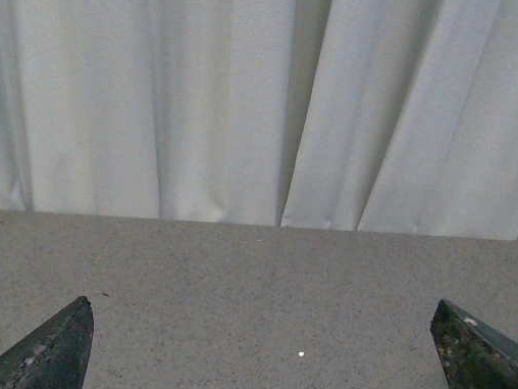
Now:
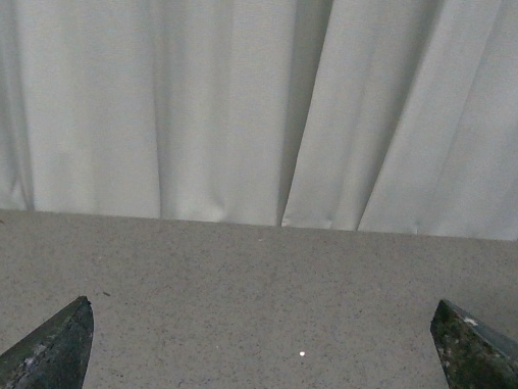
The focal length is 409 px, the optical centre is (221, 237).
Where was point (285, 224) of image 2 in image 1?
[284, 224]
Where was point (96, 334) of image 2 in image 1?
[95, 334]
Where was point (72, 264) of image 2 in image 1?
[71, 265]
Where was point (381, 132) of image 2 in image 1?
[381, 131]
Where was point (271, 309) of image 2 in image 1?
[270, 310]
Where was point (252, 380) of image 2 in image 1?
[251, 380]
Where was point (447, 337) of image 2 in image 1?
on the gripper
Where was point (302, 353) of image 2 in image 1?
[301, 354]
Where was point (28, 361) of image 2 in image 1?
on the gripper
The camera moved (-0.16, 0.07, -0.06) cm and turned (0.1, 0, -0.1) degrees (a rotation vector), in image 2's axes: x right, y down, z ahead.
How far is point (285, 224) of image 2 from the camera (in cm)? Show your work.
In image 1: (284, 224)
Lens distortion: small
Corrected for the turn = (284, 224) rotated by (-0.1, 0, 0.1) degrees = (284, 225)
Parallax in x = 284 − 285 = -1 px, too small to triangulate
Depth by eye ≈ 65.0 cm
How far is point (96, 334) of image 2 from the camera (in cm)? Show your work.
In image 1: (95, 334)
Lens distortion: small
Corrected for the turn = (95, 334) rotated by (-0.1, 0, 0.1) degrees = (95, 335)
Parallax in x = 95 − 96 = -1 px, too small to triangulate
Depth by eye ≈ 45.0 cm
